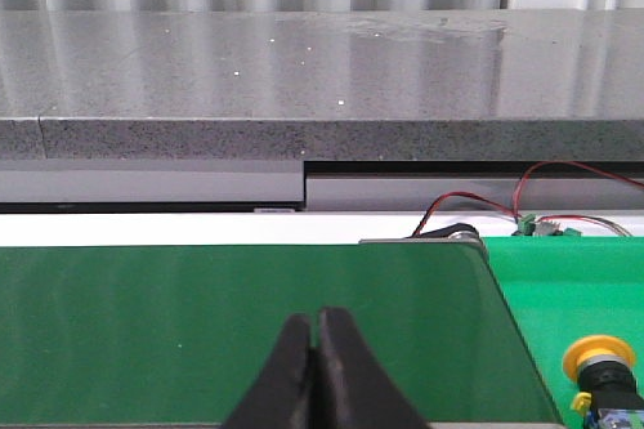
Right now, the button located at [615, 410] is 266 millimeters from the gripper tips.
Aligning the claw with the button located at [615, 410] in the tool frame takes 148 millimeters to the right and 147 millimeters down.
